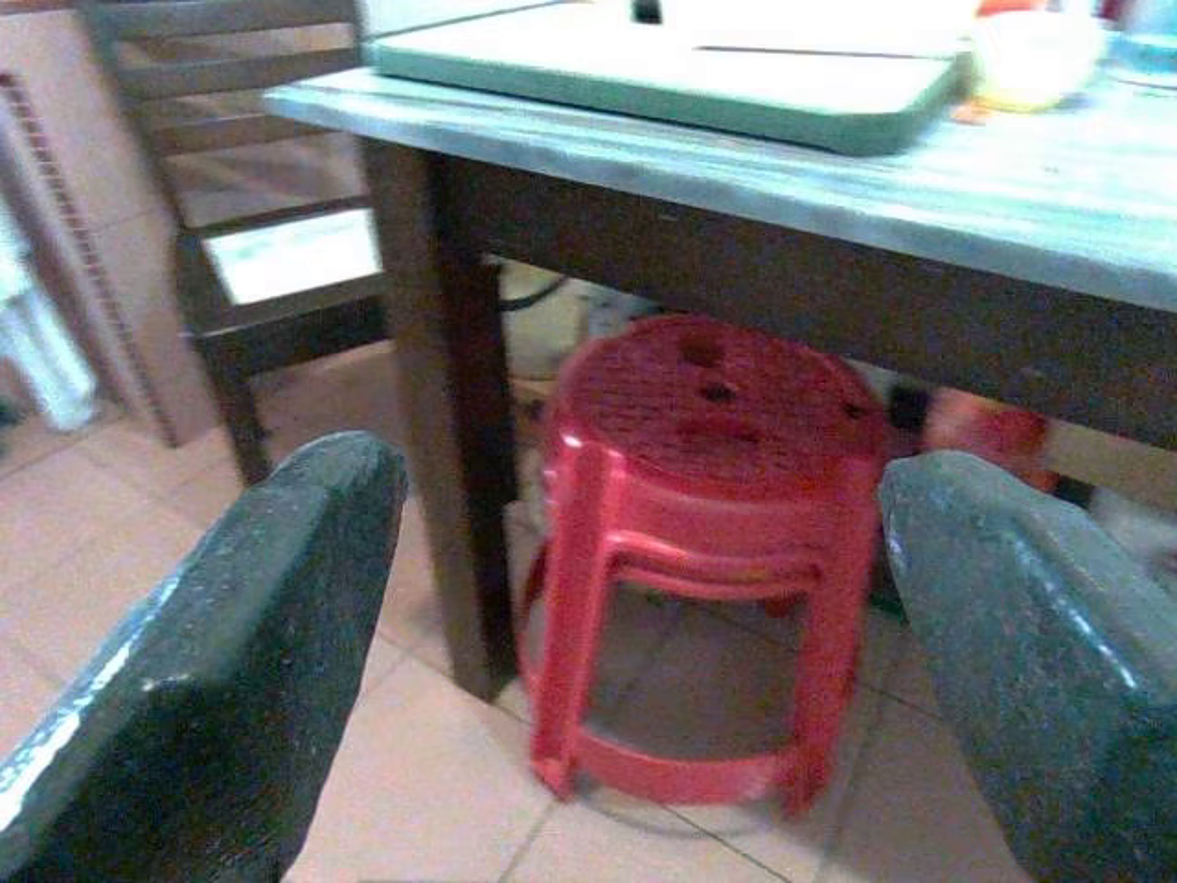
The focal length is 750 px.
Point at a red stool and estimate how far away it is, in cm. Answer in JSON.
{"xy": [708, 536], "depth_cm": 54.3}
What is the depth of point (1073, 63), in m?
0.425
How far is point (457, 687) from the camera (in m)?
0.914
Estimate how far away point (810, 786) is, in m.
0.758
